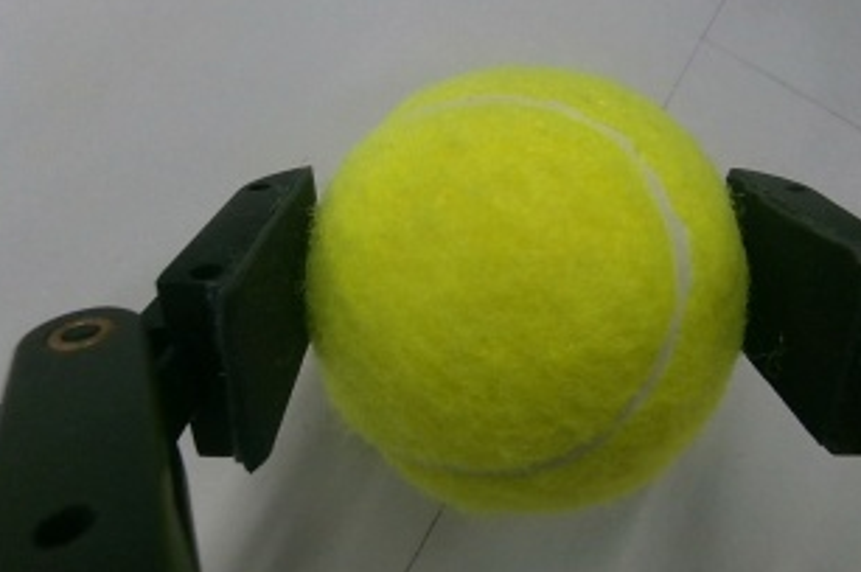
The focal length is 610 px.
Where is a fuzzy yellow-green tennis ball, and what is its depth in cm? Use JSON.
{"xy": [525, 276], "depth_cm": 7.8}
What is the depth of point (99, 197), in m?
0.127
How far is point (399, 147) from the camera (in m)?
0.088
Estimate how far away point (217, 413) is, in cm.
7.8
